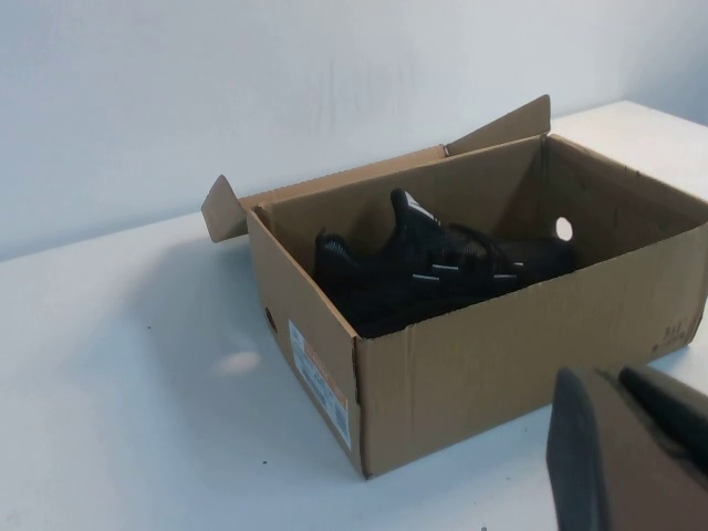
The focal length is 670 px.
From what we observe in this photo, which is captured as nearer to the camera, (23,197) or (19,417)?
(19,417)

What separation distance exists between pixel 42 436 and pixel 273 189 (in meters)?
0.465

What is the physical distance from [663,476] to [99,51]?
2.503 feet

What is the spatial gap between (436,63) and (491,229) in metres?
0.320

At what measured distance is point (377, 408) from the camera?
1.426ft

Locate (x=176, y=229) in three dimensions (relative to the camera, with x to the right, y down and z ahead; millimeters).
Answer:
(-212, -63, 822)

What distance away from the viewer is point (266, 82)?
82.1 cm

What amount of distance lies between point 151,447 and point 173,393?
6.1 cm

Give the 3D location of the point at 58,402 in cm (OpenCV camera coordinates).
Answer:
(-24.4, 10.2, 56.6)

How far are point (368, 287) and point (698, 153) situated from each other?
0.594 m

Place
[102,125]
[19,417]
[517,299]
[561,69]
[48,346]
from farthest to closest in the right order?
[561,69], [102,125], [48,346], [19,417], [517,299]

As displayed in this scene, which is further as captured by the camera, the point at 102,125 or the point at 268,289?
the point at 102,125

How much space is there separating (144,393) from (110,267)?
23.5 centimetres

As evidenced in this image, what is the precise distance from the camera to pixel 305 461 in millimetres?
490

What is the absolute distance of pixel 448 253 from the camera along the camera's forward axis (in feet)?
1.887

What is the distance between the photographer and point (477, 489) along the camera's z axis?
18.09 inches

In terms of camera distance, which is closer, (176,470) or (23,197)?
(176,470)

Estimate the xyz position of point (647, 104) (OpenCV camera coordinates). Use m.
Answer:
(0.493, -0.292, 1.122)

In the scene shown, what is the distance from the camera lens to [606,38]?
1.011 meters

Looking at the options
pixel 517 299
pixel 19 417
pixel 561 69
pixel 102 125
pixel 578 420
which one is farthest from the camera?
pixel 561 69

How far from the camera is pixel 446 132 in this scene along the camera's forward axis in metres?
0.978

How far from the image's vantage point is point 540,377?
49.5 cm

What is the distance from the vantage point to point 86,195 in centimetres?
80.1
